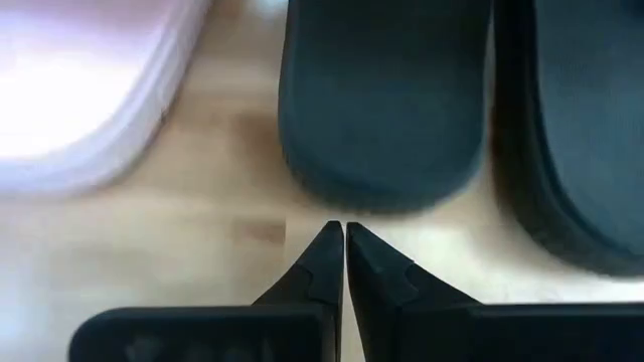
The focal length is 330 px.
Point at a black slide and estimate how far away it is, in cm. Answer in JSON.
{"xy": [383, 107], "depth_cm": 11.5}
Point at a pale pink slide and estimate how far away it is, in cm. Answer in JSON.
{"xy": [95, 54], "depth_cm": 11.0}
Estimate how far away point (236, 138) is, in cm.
13.6
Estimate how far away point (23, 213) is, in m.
0.119
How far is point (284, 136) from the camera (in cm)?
11.0
